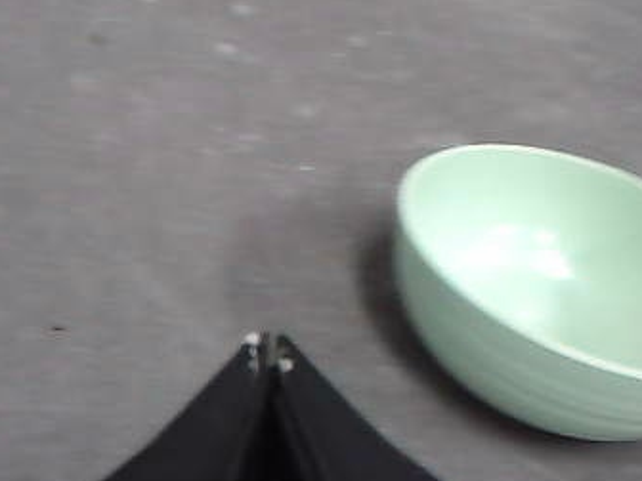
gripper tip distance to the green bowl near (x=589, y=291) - 0.270 m
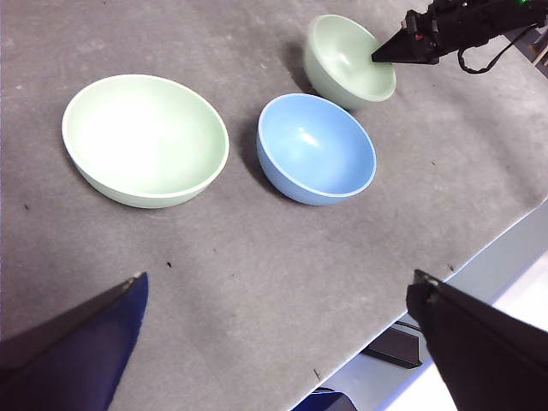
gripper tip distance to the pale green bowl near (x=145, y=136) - 0.313 m
